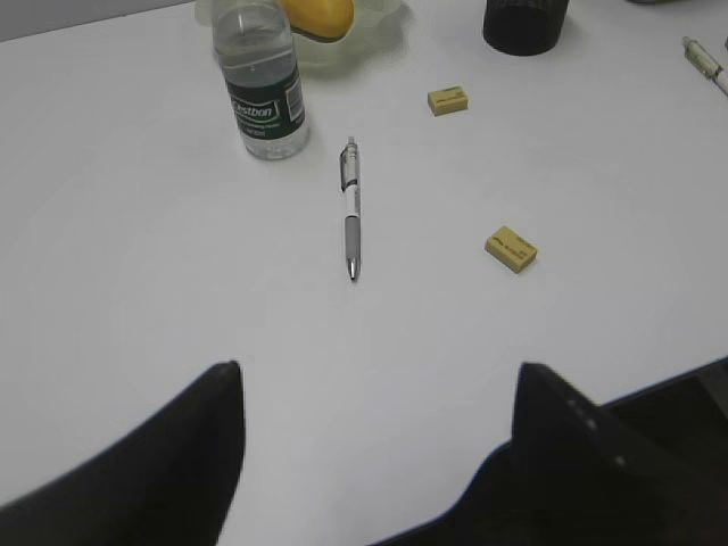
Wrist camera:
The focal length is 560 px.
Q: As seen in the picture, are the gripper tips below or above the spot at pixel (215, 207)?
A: below
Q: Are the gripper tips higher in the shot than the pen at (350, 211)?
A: no
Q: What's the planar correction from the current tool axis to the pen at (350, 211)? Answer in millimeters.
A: left by 16 mm and down by 55 mm
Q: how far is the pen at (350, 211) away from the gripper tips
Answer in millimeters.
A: 327 mm
